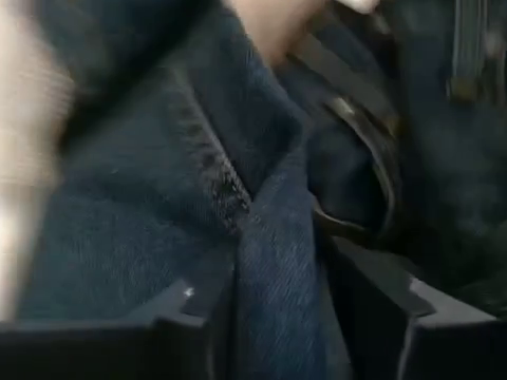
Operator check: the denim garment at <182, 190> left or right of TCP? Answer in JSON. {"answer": "left"}
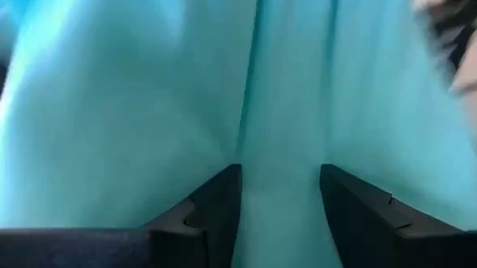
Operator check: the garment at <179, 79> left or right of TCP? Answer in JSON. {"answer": "left"}
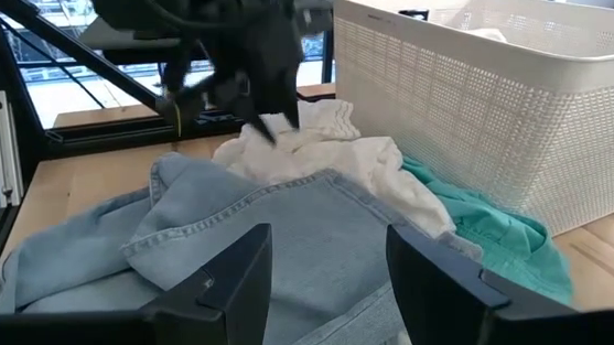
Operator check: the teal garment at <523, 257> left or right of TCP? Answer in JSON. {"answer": "right"}
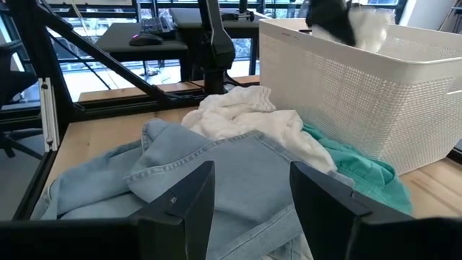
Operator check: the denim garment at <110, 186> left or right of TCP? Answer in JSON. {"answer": "left"}
